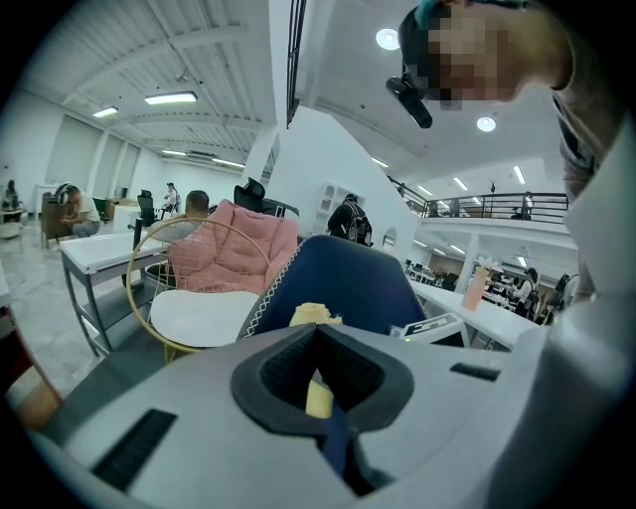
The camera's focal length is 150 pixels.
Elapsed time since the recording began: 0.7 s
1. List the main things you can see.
There are chairs, white tables, a pink cushioned seat, ceiling lights, a railing, shelves, several people and a dark gripper.
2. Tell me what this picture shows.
A wide-angle view from a gripper shows a bright white open-plan room with chairs, tables and several people, one of them leaning in close at the upper right.
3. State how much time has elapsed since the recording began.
0.7 s
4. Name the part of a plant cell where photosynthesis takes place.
The chloroplast
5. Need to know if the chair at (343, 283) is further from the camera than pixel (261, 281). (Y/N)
N
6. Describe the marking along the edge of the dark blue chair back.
A light, zigzag stitch-like trim runs along its edge.
